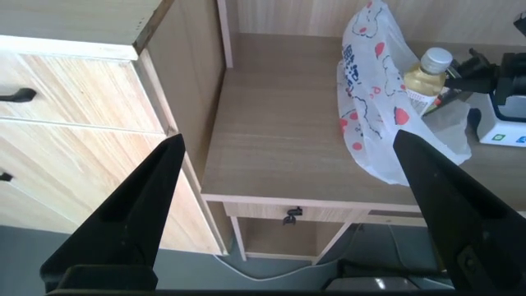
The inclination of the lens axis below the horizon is 55°.
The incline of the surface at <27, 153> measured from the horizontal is 90°.
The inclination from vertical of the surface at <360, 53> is 38°.
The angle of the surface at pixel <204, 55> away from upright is 2°.
